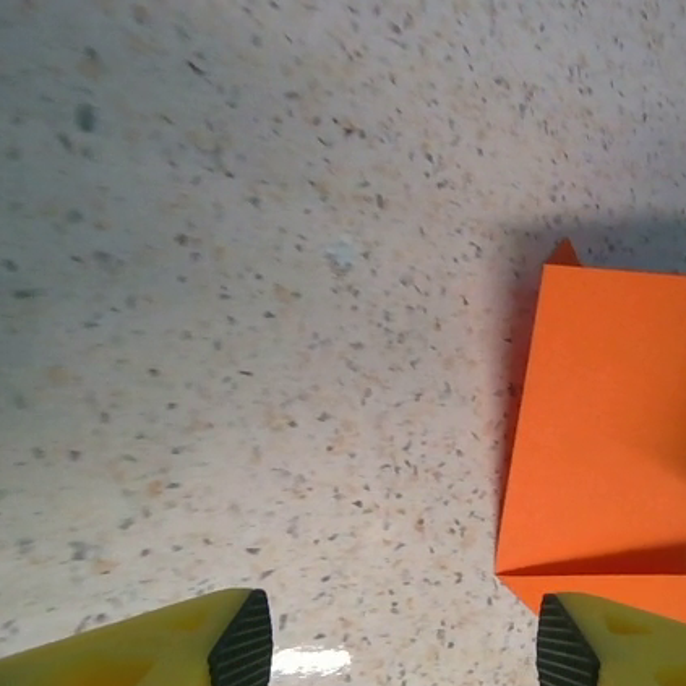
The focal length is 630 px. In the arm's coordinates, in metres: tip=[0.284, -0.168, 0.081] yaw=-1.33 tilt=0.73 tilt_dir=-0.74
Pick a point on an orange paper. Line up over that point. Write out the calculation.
Orange paper: at (646, 372)
Where the gripper would land: (226, 509)
Gap right in the image: about 0.126 m
Gap up in the image: about 0.030 m
Image right, in the arm's axes = (cos(yaw), sin(yaw)) = (cos(-1.33), sin(-1.33)) = (0.238, -0.971)
Image up, in the arm's axes = (-sin(yaw), cos(yaw)) = (0.971, 0.238)
Move = gap right * image right + gap up * image up = 0.126 * (0.238, -0.971) + 0.030 * (0.971, 0.238) = (0.059, -0.115) m
Target = tip + move = (0.284, -0.168) + (0.059, -0.115) = (0.343, -0.283) m
Length of the move = sqrt(0.059^2 + (-0.115)^2) = 0.129 m
Lined up before moving (within 0.02 m)? 0.129 >= 0.02, so no
